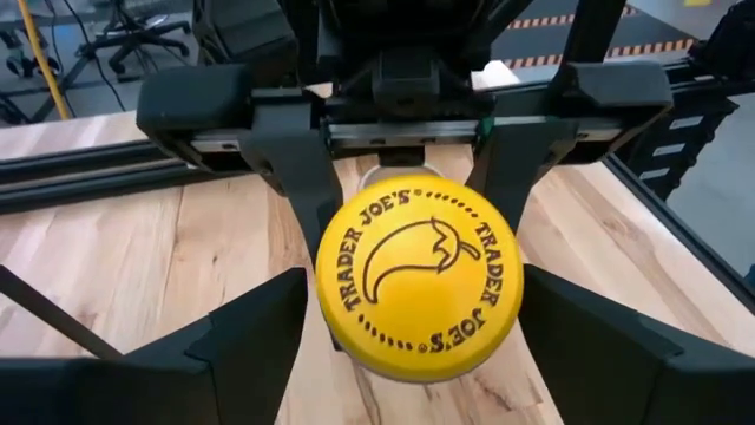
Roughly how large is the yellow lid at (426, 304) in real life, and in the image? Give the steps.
Real size: about 4.8 cm
Edges: (394, 176), (445, 380)
Apparent size = sqrt((445 - 394)^2 + (380 - 176)^2) = 210 px
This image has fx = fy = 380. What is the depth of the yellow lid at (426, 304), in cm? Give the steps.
Depth = focal length * real size / apparent size = 380 * 4.8 / 210 = 8.7 cm
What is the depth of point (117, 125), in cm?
51.0
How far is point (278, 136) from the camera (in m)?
0.128
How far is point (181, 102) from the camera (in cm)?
12.9
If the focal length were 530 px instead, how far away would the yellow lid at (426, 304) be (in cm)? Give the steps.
Depth = focal length * real size / apparent size = 530 * 4.8 / 210 = 12.1 cm
